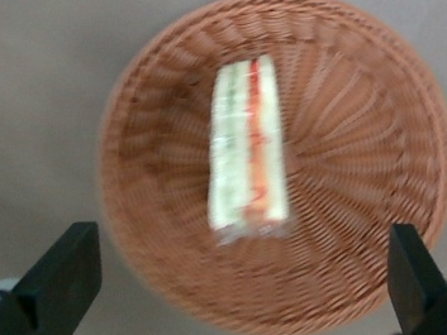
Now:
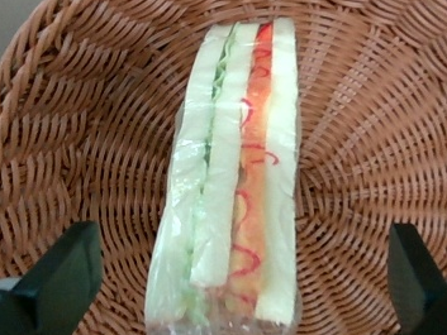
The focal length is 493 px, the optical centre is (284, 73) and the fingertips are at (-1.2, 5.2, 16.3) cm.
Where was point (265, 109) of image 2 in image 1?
[259, 113]
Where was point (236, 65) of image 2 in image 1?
[239, 89]
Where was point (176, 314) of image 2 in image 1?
[228, 221]
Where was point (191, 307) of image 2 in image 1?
[235, 217]
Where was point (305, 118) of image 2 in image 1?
[287, 111]
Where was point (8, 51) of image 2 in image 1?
[109, 103]
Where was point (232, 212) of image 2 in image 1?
[248, 171]
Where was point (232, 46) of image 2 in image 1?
[235, 77]
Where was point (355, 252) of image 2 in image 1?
[332, 189]
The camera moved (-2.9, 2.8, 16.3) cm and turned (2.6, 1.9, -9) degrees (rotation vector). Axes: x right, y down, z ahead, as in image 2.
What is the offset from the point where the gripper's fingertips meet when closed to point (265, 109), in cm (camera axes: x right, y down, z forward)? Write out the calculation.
Same point in image 1: (259, 113)
Lens distortion: small
Without the rotation = (259, 113) rotated by (-2.6, -1.9, 9) degrees = (235, 130)
Disparity in x = 235 − 265 = -30 px
Pixels from centre = 235 − 284 = -49 px
Depth = (focal length × move right − pixels from centre × move ahead) / disparity = (493 × (-2.9) − (-49) × 16.3) / (-30) = (-1429.7 − (-798.7)) / (-30) = -631 / (-30) = 21.0 cm
Right of the camera = (x − centre x) × depth / focal length = (265 − 284) × 21.0 / 493 = -0.8 cm
Down from the camera = (y − centre y) × depth / focal length = (109 − 73) × 21.0 / 493 = 1.5 cm
From the fingertips = (right, down, depth) − fingertips = (-0.8, 1.5, 21.0) − (-1.2, 5.2, 16.3) = (0.4, -3.7, 4.7) cm
Is that point where the fingertips would close? no
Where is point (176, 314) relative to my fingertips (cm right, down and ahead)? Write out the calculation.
Same point in image 1: (228, 221)
Lens distortion: small
Without the rotation = (228, 221) rotated by (-2.6, -1.9, 9) degrees = (186, 234)
Disparity in y = 234 − 314 = -80 px
Pixels from centre = 234 − 73 = 161 px
Depth = (focal length × move down − pixels from centre × move ahead) / disparity = (493 × 2.8 − 161 × 16.3) / (-80) = (1380.4 − 2624.3) / (-80) = -1243.9 / (-80) = 15.5 cm
Right of the camera = (x − centre x) × depth / focal length = (176 − 284) × 15.5 / 493 = -3.4 cm
Down from the camera = (y − centre y) × depth / focal length = (314 − 73) × 15.5 / 493 = 7.6 cm
From the fingertips = (right, down, depth) − fingertips = (-3.4, 7.6, 15.5) − (-1.2, 5.2, 16.3) = (-2.2, 2.4, -0.8) cm
Is that point where the fingertips would close? no
